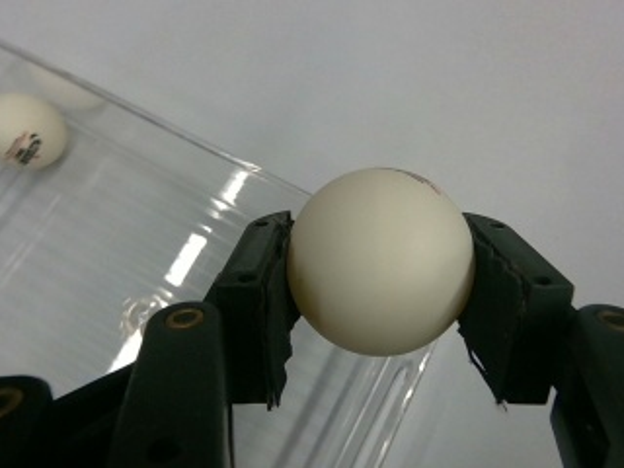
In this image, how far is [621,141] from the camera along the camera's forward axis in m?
0.253

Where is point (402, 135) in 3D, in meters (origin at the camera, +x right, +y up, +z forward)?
(0.056, 0.061, 0.258)

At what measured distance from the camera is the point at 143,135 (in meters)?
0.262

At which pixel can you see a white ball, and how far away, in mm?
(381, 258), 69 mm

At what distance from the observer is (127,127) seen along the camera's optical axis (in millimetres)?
263

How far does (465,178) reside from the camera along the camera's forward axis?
0.250 meters

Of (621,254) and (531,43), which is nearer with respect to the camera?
(621,254)

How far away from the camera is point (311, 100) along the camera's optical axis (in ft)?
0.868

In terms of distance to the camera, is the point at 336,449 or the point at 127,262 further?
the point at 127,262

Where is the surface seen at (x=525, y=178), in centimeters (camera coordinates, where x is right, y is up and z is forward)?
(13.0, 3.4, 24.9)

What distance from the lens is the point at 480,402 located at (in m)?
0.221

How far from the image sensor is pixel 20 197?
10.00 inches

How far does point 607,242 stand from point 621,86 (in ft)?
0.351

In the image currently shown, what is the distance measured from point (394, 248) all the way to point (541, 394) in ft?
0.106

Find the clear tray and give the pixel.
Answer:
(39, 264)

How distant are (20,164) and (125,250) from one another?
68mm

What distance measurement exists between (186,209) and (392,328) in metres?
0.201

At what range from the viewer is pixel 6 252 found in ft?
0.809
